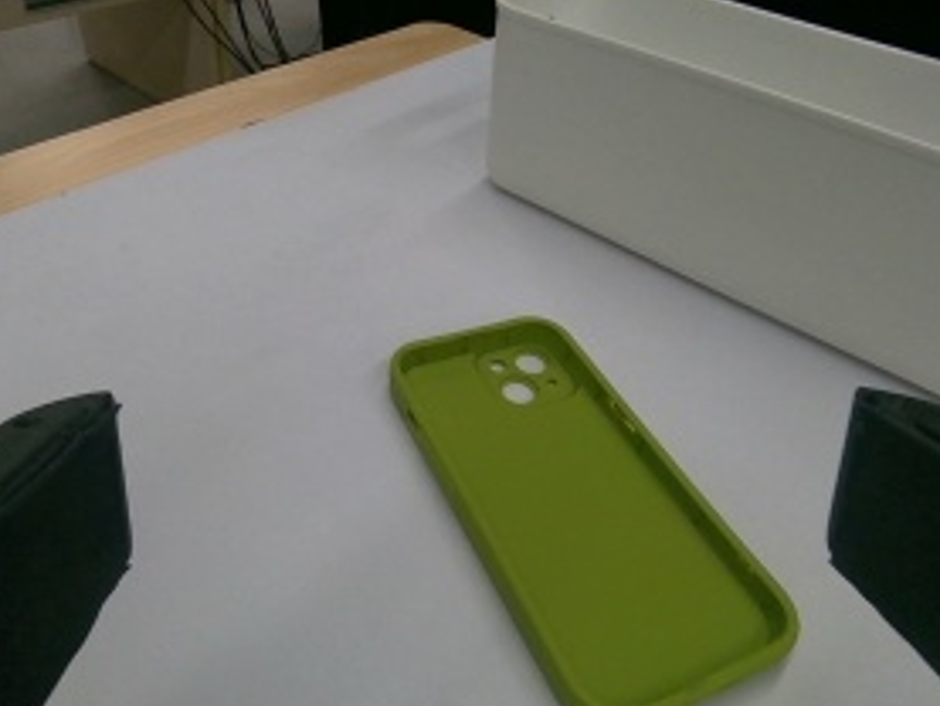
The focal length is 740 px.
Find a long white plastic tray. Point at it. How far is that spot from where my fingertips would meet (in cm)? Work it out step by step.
Where the fingertips would meet: pixel (464, 422), depth ≈ 11.4 cm
Long white plastic tray: pixel (873, 184), depth ≈ 26.5 cm
Ahead = object depth − fingertip depth = 26.5 − 11.4 = 15.1 cm
Right of the fingertips ≈ 16.2 cm
Down from the fingertips ≈ -7.6 cm
Distance = √(ahead² + right² + down²) = √(15.1² + 16.2² + (-7.6)²) = 23.4 cm
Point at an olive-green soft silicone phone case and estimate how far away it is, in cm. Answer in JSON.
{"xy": [653, 616], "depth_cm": 21.8}
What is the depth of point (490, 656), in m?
0.209
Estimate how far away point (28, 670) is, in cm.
6.7
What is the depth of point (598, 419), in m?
0.273
